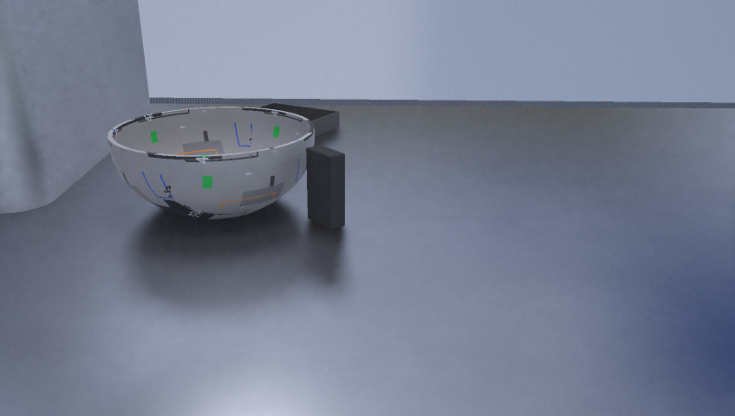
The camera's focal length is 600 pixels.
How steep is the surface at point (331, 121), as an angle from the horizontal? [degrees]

90

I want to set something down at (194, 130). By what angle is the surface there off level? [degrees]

78

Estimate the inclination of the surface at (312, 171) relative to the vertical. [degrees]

0

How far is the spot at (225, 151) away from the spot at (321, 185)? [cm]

15.7

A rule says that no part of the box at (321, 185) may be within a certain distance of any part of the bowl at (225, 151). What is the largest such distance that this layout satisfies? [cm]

0.5

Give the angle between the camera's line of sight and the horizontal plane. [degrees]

22

